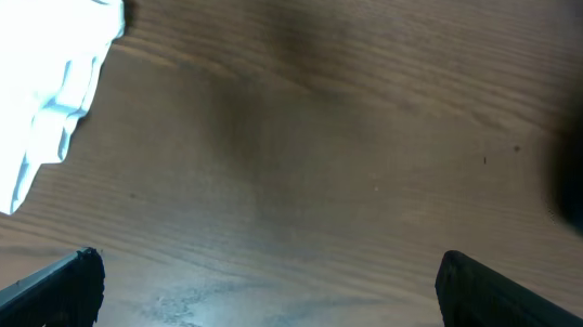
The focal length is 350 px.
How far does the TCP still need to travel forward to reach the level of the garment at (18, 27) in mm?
238 millimeters
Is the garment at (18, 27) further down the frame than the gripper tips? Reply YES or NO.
NO
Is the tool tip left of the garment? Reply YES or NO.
NO
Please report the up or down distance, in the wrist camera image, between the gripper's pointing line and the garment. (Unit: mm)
30 millimeters up
